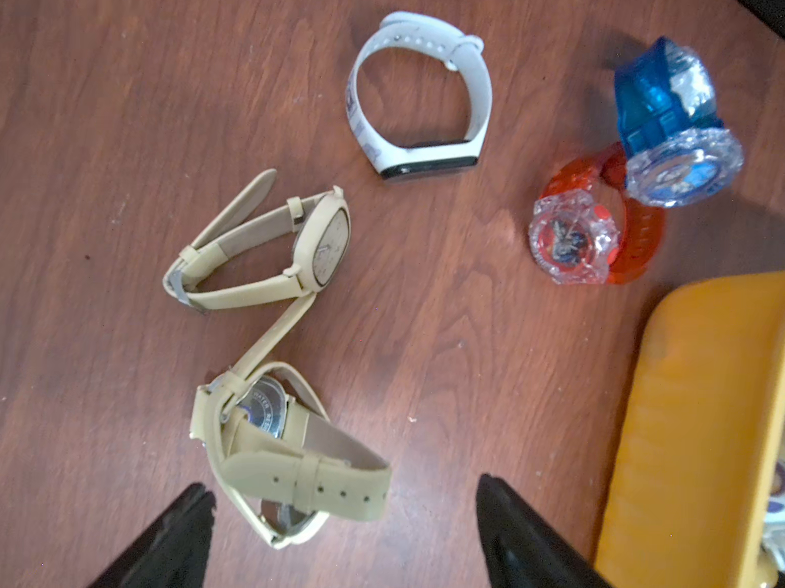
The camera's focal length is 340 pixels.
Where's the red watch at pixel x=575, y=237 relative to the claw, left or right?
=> right
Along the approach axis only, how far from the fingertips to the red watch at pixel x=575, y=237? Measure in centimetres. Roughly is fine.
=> 8 cm
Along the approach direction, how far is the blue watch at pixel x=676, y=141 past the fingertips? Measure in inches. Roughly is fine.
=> 4 in
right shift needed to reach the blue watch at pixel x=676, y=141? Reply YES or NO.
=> YES
